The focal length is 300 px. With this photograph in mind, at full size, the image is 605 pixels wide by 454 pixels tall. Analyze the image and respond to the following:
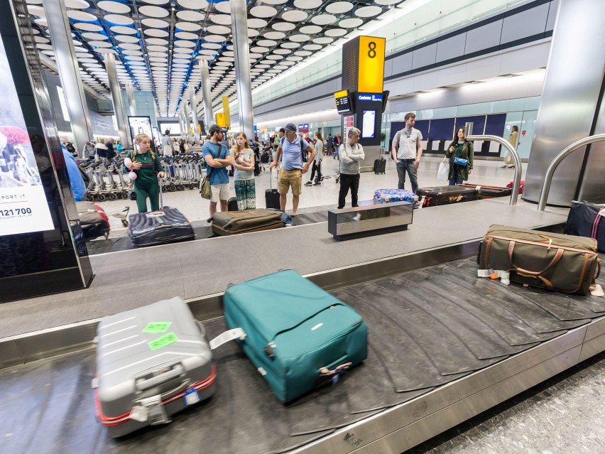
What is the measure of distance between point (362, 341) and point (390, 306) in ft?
2.27

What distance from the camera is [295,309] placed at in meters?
1.54

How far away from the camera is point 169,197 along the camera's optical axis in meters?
8.42

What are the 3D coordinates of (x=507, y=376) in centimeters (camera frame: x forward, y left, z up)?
(167, -114, -83)

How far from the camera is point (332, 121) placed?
2691 centimetres

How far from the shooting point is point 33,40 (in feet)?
6.10

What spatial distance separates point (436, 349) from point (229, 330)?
1.18 metres

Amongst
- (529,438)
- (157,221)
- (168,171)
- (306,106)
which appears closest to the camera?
(529,438)

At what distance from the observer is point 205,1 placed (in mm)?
11591

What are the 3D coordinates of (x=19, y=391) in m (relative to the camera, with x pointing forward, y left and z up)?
(1.42, 1.38, -0.80)

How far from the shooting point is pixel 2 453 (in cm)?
110

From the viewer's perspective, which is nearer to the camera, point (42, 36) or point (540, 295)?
point (540, 295)

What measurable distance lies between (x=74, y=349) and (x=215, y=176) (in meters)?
3.12

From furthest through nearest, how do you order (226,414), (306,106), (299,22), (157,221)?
(306,106)
(299,22)
(157,221)
(226,414)

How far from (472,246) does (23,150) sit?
364cm

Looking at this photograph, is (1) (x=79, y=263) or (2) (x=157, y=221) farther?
(2) (x=157, y=221)

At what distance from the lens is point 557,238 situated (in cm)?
237

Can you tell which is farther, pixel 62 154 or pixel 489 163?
pixel 489 163

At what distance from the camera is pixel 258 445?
115cm

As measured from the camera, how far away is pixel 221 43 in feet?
59.7

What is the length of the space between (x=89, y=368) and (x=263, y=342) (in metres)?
0.99

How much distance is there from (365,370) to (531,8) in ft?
50.1

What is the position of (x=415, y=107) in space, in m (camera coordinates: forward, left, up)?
(18.94, -7.16, 7.56)
